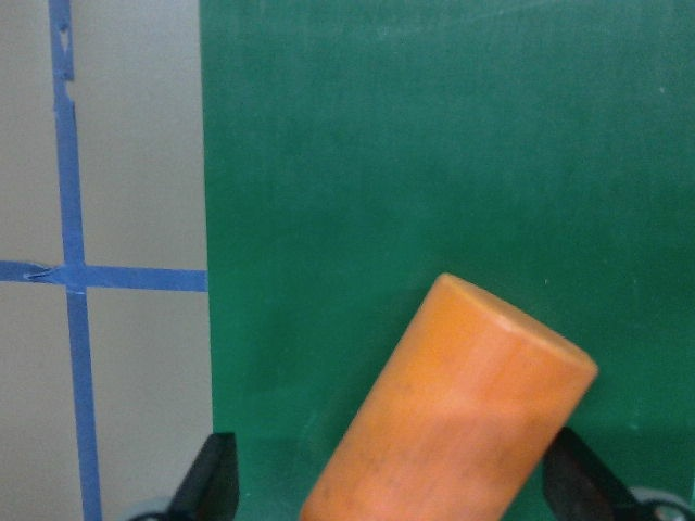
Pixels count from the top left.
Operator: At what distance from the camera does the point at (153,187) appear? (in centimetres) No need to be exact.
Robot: 23 cm
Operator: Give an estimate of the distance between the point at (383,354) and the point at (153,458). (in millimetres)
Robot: 156 mm
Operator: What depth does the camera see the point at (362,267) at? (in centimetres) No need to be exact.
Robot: 15 cm
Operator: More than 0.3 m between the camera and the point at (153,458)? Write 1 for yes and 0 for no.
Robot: 0
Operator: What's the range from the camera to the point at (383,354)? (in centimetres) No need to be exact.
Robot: 16 cm
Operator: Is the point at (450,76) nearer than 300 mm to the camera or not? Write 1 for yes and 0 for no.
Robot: 1
